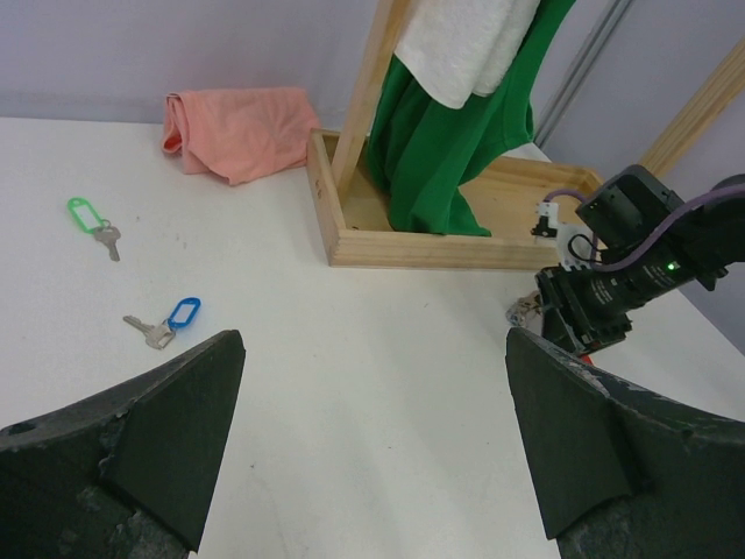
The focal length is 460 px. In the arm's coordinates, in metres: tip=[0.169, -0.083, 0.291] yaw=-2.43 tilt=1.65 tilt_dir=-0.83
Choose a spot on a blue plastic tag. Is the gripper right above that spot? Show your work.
Blue plastic tag: at (187, 308)
Going straight down, the gripper lands at: (271, 552)
Error right in the image: about -0.118 m
Error up in the image: about 0.210 m
Image right, in the arm's axes = (cos(yaw), sin(yaw)) = (cos(-2.43), sin(-2.43)) = (-0.757, -0.653)
Image up, in the arm's axes = (-sin(yaw), cos(yaw)) = (0.653, -0.757)
Move = error right * image right + error up * image up = -0.118 * (-0.757, -0.653) + 0.210 * (0.653, -0.757) = (0.226, -0.082) m
Goal = tip + move = (0.169, -0.083) + (0.226, -0.082) = (0.395, -0.165) m
Distance to move = sqrt(0.226^2 + (-0.082)^2) = 0.240 m
Lined up (within 0.02 m)? 0.240 >= 0.02, so no
